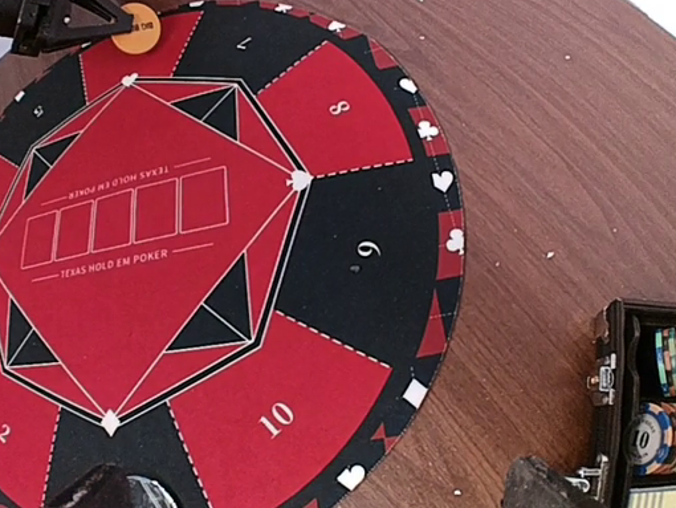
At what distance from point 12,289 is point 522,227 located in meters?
0.379

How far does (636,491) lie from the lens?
0.183 m

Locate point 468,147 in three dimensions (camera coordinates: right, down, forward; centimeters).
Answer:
(8.9, -7.2, 29.3)

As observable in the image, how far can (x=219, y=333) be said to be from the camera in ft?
0.865

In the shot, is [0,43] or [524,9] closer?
[524,9]

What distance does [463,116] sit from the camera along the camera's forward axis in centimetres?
30.2

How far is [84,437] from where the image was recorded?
0.810 ft

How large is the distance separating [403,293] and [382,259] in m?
0.025

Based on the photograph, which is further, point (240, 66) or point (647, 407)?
point (240, 66)

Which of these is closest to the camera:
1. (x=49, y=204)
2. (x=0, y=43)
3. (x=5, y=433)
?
(x=5, y=433)

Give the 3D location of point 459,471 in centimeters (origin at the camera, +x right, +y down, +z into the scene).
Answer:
(6.8, 11.9, 22.3)

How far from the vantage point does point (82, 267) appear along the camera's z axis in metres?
0.292

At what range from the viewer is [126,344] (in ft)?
0.877

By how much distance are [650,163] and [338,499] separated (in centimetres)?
30.8

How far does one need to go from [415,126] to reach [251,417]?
0.216 m

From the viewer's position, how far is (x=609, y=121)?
0.289 m

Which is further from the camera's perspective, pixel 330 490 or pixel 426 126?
pixel 426 126

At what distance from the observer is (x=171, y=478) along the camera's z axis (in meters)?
0.234

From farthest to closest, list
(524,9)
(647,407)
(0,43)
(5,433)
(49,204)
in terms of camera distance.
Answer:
1. (0,43)
2. (524,9)
3. (49,204)
4. (5,433)
5. (647,407)

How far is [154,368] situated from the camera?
0.260m

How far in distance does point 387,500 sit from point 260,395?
0.094 m

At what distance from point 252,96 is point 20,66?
1.073 feet

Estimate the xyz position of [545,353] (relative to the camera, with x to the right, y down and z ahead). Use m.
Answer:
(0.121, 0.058, 0.240)
